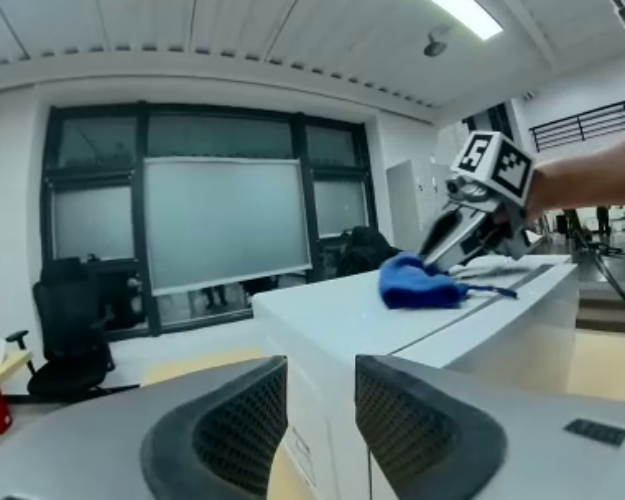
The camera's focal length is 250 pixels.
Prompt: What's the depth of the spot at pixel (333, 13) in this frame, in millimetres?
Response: Somewhere near 1570 mm.

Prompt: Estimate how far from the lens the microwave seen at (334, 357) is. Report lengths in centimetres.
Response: That's 16.2 cm.

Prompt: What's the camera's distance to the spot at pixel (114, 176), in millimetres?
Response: Roughly 1939 mm from the viewpoint.

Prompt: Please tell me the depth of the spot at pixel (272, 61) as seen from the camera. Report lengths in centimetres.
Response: 215.5 cm.

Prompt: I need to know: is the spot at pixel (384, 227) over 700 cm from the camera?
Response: No.

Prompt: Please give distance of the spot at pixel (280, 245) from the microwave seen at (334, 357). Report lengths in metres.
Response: I get 2.592 m.

